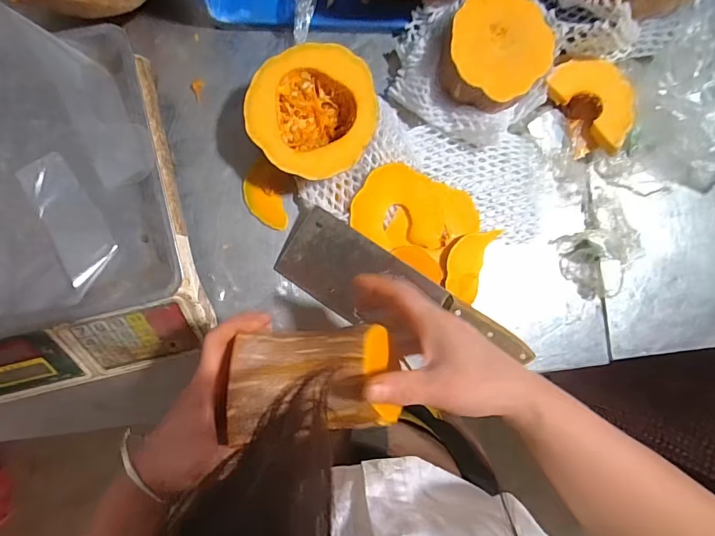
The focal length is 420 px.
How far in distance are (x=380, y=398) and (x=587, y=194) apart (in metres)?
0.415

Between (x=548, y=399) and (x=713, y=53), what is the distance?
454mm

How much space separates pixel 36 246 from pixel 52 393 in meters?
0.187

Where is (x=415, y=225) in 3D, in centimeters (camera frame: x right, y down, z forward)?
(6.5, -4.9, 48.6)

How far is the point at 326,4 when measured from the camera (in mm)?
488

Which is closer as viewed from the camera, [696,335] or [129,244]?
[129,244]

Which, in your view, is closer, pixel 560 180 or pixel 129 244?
pixel 129 244

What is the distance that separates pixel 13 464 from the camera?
45.83 inches

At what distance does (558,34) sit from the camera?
463mm

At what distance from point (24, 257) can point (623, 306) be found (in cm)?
65.3

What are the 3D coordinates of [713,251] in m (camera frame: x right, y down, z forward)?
(0.460, -0.022, 0.569)

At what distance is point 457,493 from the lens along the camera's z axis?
275mm

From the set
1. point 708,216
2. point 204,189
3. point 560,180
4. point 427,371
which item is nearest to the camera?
point 427,371

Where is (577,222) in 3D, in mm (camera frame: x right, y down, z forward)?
(276, -57, 544)

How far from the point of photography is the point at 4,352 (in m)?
0.385

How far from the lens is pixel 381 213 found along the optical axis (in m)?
0.478

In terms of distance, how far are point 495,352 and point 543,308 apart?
25.1 cm

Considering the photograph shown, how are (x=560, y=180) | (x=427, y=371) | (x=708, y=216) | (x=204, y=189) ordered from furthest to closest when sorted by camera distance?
(x=708, y=216) > (x=560, y=180) > (x=204, y=189) > (x=427, y=371)

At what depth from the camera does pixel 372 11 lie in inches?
19.97

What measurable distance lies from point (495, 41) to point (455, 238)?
214mm

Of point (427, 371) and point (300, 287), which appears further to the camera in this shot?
point (300, 287)

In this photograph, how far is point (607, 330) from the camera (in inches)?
21.49

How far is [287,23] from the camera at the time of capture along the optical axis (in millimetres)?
498
